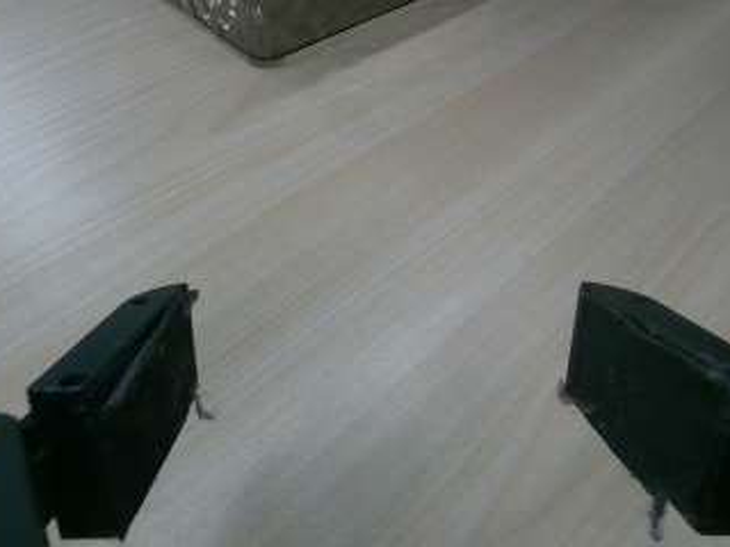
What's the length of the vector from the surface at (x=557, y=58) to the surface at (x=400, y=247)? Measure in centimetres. ~15.7 centimetres
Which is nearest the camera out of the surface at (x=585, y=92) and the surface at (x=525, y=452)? The surface at (x=525, y=452) is closer to the camera.
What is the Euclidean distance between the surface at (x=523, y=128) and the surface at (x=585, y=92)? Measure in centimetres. I'd say 4.6 centimetres.
